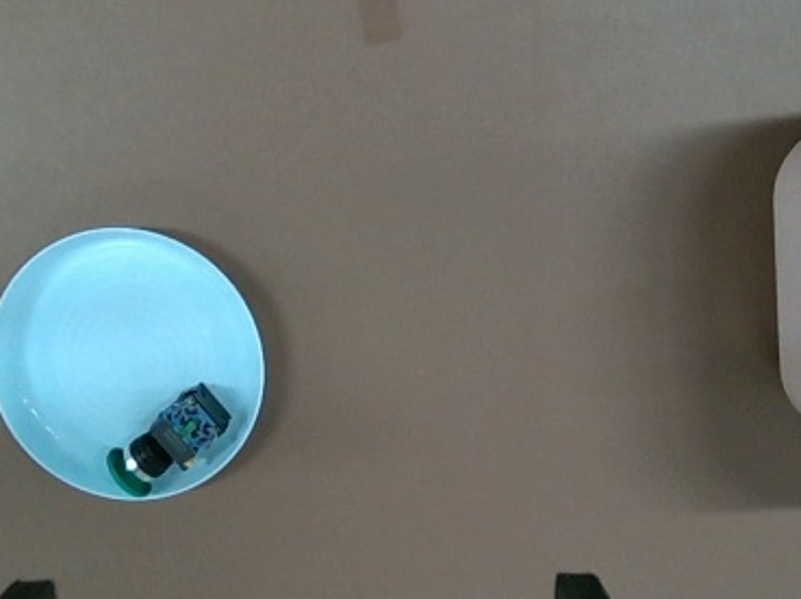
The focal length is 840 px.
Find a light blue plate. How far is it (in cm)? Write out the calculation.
Location: (120, 317)
Opposite edges: (26, 264), (225, 464)
Size in the image = √((225 − 26)² + (464 − 264)²) = 282 px
Physical size ≈ 18.6 cm
Distance from the camera = focal length × physical size ÷ size in the image = 840 × 18.6 ÷ 282 = 55.4 cm
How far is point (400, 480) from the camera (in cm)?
57.1
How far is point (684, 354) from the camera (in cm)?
54.5
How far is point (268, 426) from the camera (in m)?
0.57
